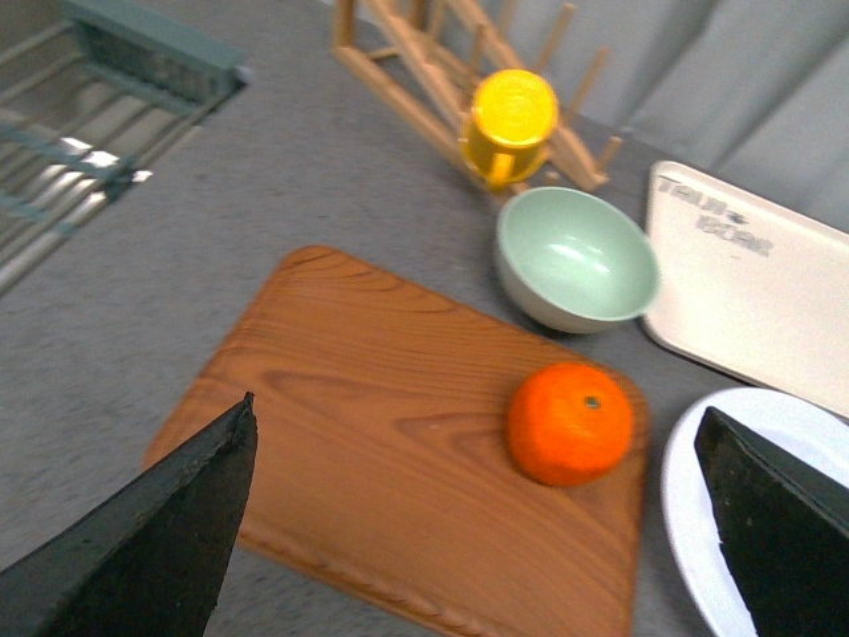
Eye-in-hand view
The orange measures 7.9 cm across.
